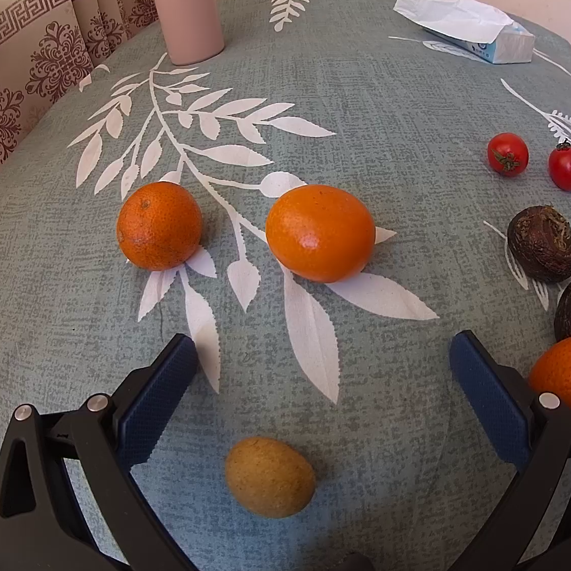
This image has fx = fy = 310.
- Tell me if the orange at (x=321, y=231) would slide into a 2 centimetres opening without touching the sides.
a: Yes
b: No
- b
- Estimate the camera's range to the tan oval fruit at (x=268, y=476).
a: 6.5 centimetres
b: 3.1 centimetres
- a
